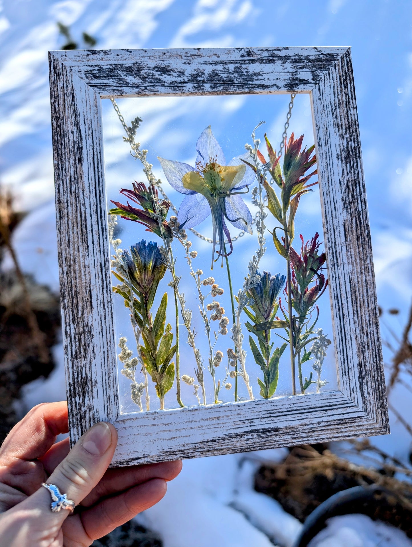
[request] What is the direct line distance between the pressed flower artwork at pixel (217, 260) and the rustic wooden picture frame at pixel (95, 267) (mm)?
[reply] 69 millimeters.
[request] Tell me if the silver ring at pixel (58, 499) is beyond 100 millimeters from the camera. Reply YES or NO.
[reply] YES.
[request] Is the pressed flower artwork in excess of 200 millimeters from the lens? Reply YES or NO.
[reply] YES.
[request] Give the 3D distance separating the silver ring at pixel (58, 499) and the spot at pixel (194, 358). Measure in mm.
[reply] 103 millimeters.
[request] Quick one: depth of the rustic wooden picture frame at pixel (95, 267) (mm)?
[reply] 292 millimeters.
